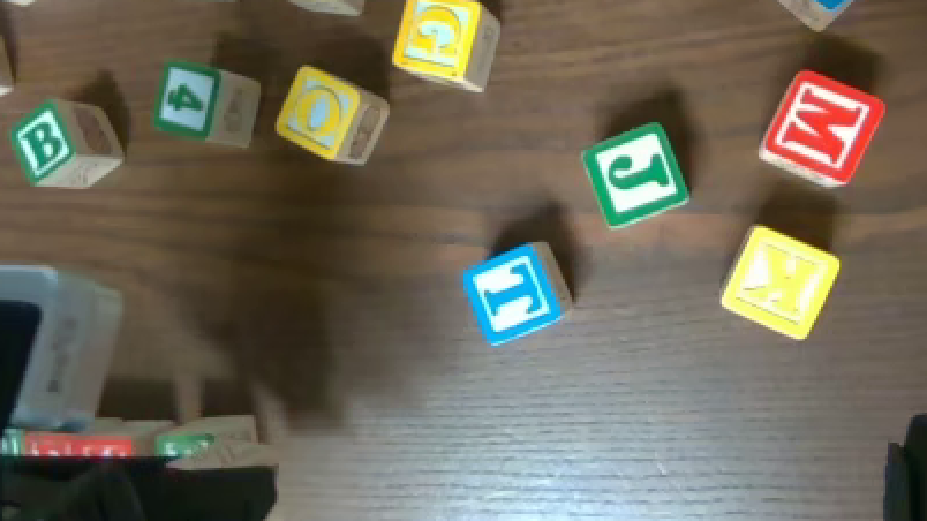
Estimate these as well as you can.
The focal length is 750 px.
right or left: where does the green-framed cube at (635, 176) have to go to get to the yellow-faced block at (785, 270)? Right.
In relation to the yellowish block at (333, 114), is the green-framed cube at (635, 176) right or left in the image? Right.
with the yellowish block at (333, 114) as reference, is the yellow-faced block at (785, 270) up or down in the image Down.
Is 0.36 m of forward travel enough to carry the fingertips beyond the point where they line up with the green-framed cube at (635, 176)? Write 1 for yes and 0 for no. 1
With respect to the picture, does the green-framed cube at (635, 176) head down or up to reach the yellow-faced block at (785, 270)? Down.
